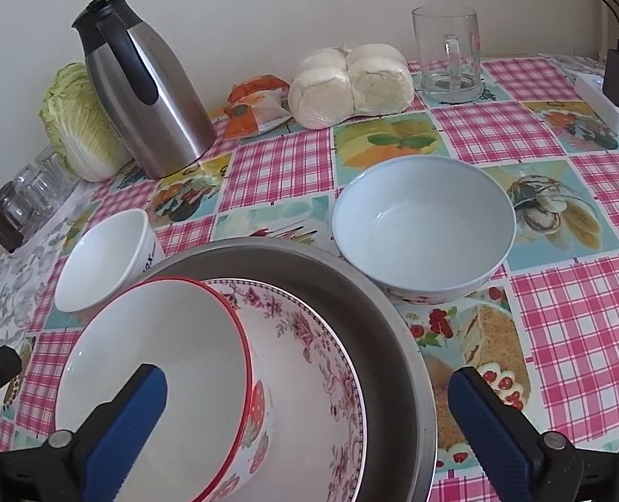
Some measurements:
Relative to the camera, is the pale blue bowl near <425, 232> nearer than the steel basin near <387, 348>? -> No
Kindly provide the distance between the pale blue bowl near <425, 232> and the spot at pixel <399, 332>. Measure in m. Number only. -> 0.098
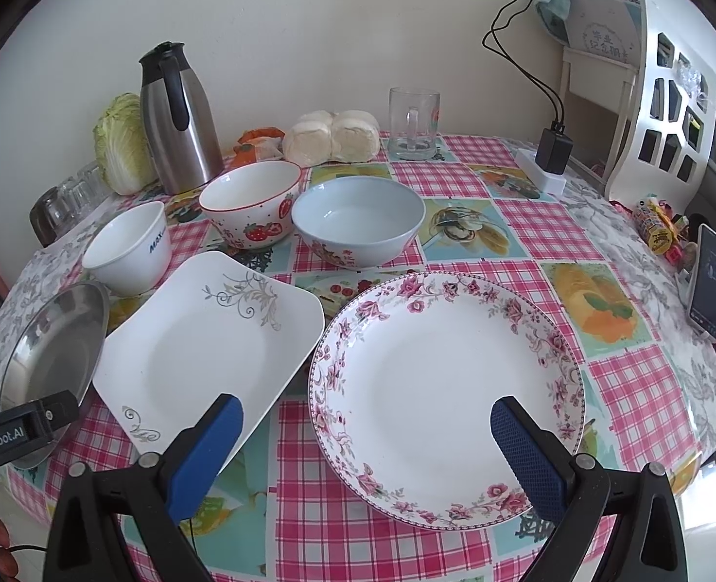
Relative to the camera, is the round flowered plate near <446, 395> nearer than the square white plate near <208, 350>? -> Yes
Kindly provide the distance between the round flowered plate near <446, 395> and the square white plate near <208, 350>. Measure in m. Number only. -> 0.180
